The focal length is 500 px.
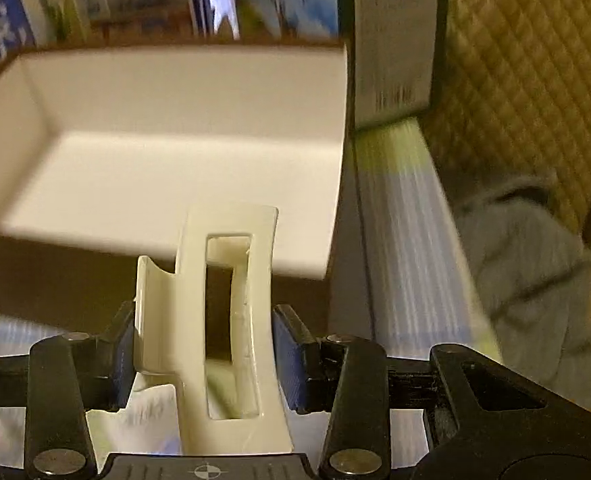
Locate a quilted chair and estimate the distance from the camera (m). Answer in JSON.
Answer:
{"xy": [540, 52], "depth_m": 0.612}

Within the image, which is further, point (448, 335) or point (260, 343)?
point (448, 335)

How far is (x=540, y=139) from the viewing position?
2.299 ft

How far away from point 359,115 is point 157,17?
229 mm

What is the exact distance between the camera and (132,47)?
1.417 feet

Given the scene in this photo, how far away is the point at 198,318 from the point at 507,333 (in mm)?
600

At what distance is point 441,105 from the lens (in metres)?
0.649

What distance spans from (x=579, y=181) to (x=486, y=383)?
80.4cm

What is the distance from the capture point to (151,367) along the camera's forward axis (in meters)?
0.121

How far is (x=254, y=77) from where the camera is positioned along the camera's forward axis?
444 millimetres

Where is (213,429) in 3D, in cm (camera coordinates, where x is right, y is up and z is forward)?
(-1.9, -4.7, 11.8)

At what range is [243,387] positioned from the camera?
5.05 inches

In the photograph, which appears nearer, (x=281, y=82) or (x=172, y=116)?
(x=281, y=82)

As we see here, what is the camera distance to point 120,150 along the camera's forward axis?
0.502 m

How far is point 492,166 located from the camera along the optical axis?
725mm

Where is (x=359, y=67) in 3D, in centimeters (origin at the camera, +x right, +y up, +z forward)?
(6.2, 15.5, 44.0)

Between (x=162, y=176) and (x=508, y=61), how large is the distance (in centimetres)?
48.8

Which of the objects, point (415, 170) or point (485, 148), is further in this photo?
point (485, 148)
